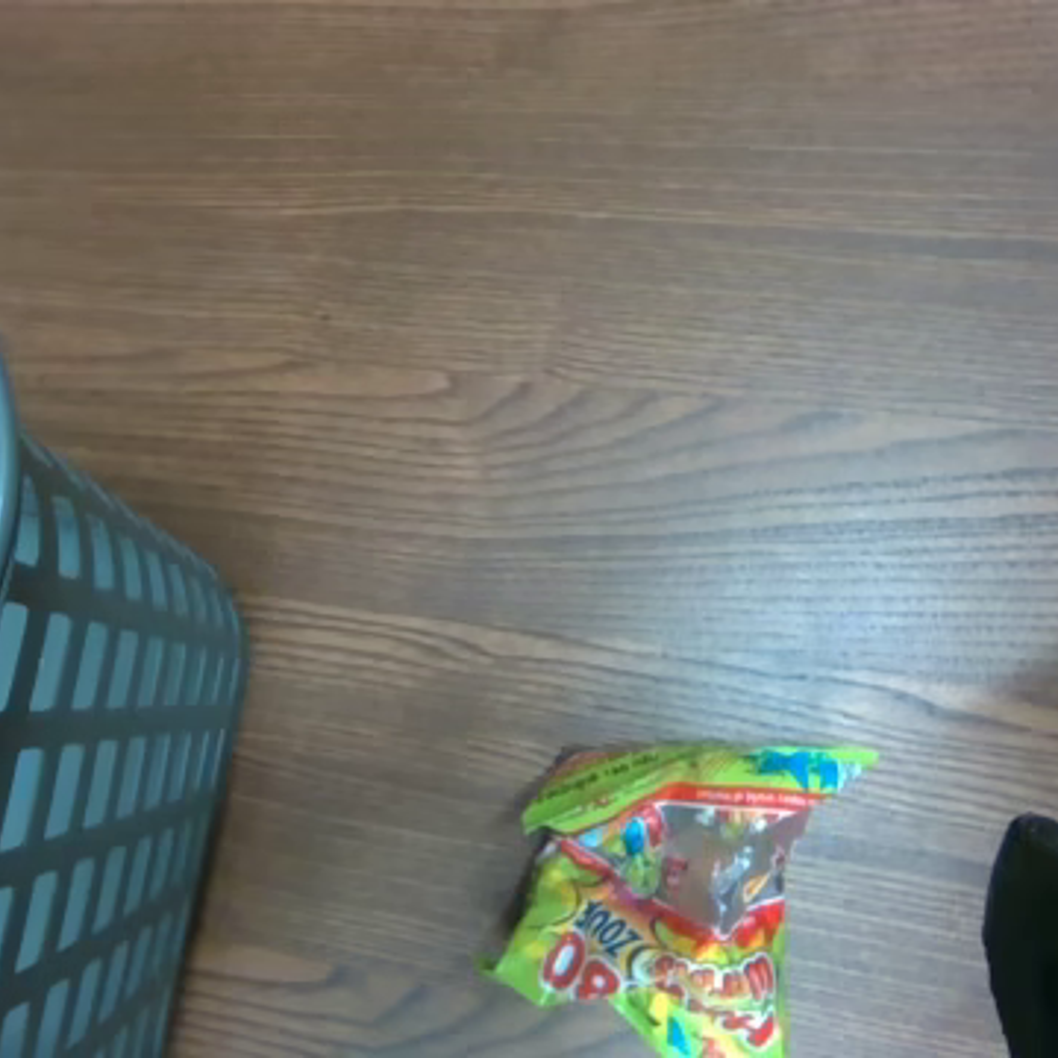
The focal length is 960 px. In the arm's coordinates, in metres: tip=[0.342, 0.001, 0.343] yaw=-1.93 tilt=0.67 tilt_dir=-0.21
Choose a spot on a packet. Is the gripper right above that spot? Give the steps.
Packet: pixel (653, 921)
Where the gripper would land: (562, 764)
Error right in the image ~ 0.038 m
Error up in the image ~ -0.061 m
Image right, in the arm's axes = (cos(yaw), sin(yaw)) = (cos(-1.93), sin(-1.93)) = (-0.352, -0.936)
Image up, in the arm's axes = (-sin(yaw), cos(yaw)) = (0.936, -0.352)
Move = error right * image right + error up * image up = 0.038 * (-0.352, -0.936) + (-0.061) * (0.936, -0.352) = (-0.070, -0.014) m
Goal = tip + move = (0.342, 0.001) + (-0.070, -0.014) = (0.272, -0.013) m
Length of the move = sqrt((-0.070)**2 + (-0.014)**2) = 0.071 m
Lined up (within 0.02 m)? 0.071 >= 0.02, so no
